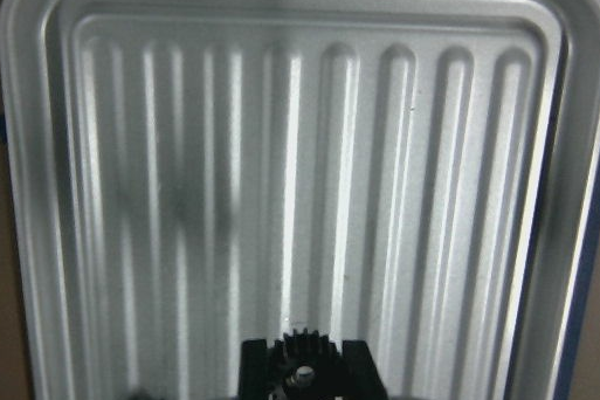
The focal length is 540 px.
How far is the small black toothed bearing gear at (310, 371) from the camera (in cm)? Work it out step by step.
Physical size ≈ 1.8 cm
Opposite edges: (269, 371), (342, 371)
Apparent size = 342 − 269 = 73 px
Depth = focal length × physical size / apparent size = 540 × 1.8 / 73 = 13.3 cm
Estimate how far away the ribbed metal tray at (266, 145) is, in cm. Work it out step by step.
Physical size ≈ 20.3 cm
Opposite edges: (16, 207), (593, 169)
Apparent size = √((593 − 16)² + (207 − 169)²) = 578 px
Depth = focal length × physical size / apparent size = 540 × 20.3 / 578 = 19.0 cm
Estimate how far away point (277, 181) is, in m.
0.199
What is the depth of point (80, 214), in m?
0.199
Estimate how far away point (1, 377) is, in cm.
21.7
